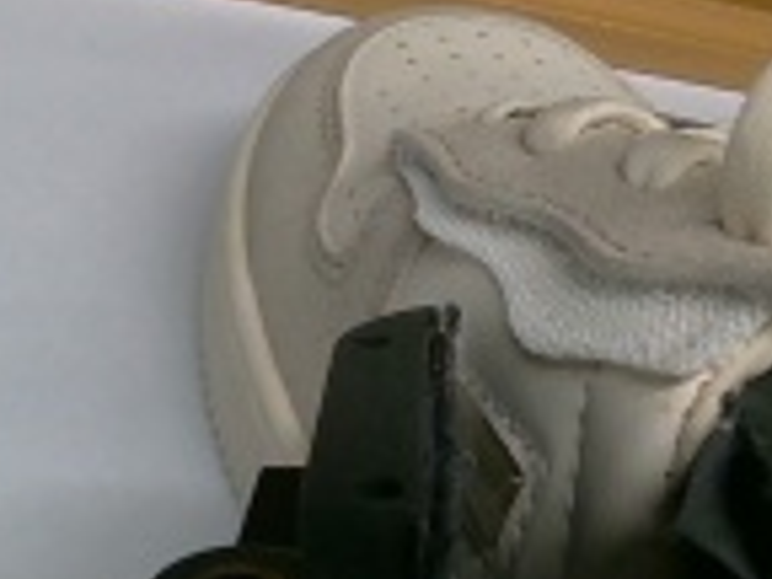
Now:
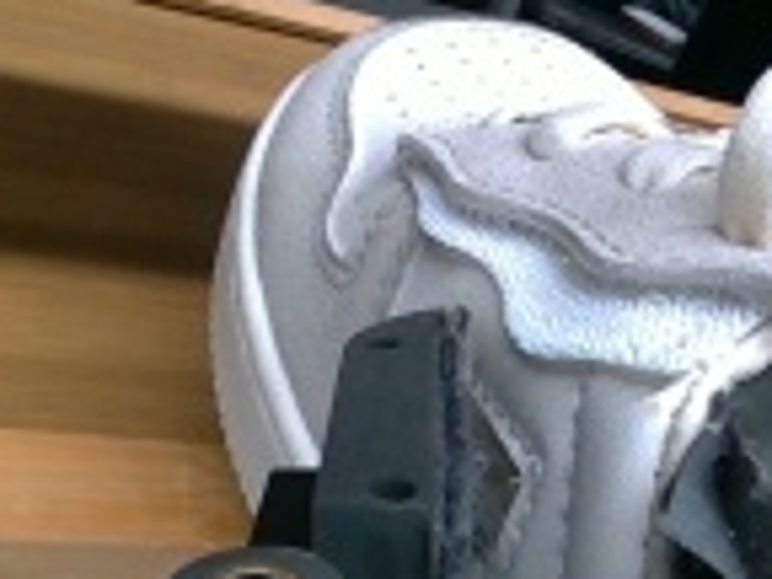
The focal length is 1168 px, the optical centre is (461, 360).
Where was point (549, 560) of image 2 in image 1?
moved
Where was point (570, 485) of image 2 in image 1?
moved
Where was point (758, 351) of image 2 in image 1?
moved
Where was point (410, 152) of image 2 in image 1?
moved
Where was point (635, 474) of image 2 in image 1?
moved
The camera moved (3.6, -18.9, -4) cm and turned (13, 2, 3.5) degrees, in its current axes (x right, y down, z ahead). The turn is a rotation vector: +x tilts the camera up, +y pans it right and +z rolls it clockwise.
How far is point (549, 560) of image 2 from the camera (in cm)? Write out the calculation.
Same point in image 1: it moved, so can't triangulate
Depth ≈ 9.1 cm
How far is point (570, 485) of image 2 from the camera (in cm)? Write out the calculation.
Same point in image 1: it moved, so can't triangulate
Depth ≈ 9.2 cm
